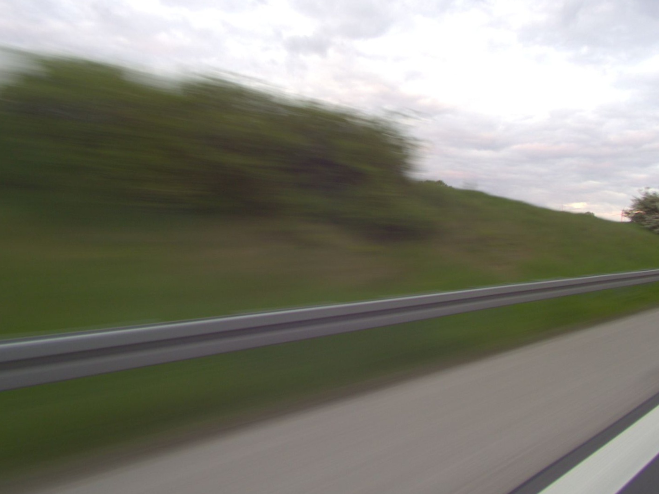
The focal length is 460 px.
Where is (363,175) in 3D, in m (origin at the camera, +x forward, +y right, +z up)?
(13.50, 1.00, 2.02)

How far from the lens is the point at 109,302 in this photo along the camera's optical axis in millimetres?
6433

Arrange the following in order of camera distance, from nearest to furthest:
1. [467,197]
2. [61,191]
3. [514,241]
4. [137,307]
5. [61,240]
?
1. [137,307]
2. [61,240]
3. [61,191]
4. [514,241]
5. [467,197]

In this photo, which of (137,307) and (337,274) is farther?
(337,274)

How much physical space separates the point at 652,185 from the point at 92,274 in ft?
132

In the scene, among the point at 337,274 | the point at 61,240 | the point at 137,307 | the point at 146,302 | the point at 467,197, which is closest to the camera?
the point at 137,307

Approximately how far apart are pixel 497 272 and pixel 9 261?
10445 mm

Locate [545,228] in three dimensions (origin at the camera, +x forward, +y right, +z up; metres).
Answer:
(20.44, 9.76, 0.81)

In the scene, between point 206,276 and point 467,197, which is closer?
point 206,276

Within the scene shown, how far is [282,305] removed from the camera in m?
6.85

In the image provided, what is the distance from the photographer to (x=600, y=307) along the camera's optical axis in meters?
8.51

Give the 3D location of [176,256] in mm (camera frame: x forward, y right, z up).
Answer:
(8435, -2750, -161)

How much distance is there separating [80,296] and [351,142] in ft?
29.0

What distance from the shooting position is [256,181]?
10792 mm

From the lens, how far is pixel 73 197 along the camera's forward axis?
330 inches

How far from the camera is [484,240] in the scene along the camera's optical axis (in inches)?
620

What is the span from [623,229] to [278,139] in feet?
79.5

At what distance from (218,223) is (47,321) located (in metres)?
4.72

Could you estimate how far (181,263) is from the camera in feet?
27.3

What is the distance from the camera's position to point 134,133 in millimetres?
9381

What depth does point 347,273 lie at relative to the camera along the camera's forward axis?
33.4 feet

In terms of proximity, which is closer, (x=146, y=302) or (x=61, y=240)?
(x=146, y=302)

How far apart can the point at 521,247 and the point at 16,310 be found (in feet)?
49.7
